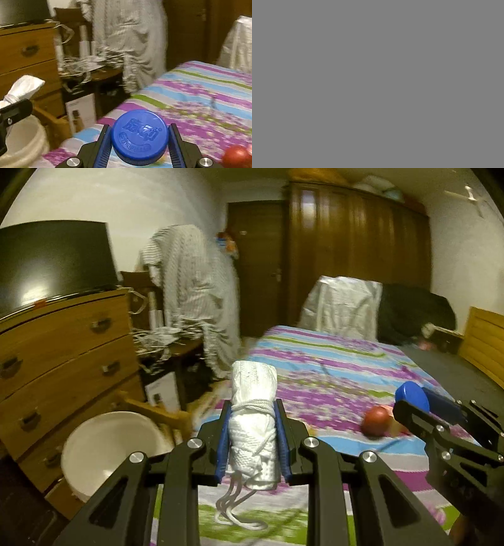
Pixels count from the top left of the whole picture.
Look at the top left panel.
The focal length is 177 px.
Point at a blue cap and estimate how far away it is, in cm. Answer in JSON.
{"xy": [139, 137], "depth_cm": 10.6}
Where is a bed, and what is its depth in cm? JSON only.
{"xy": [240, 94], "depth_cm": 74.1}
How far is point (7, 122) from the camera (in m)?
0.118
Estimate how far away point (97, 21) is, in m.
1.434
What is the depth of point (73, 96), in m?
1.100
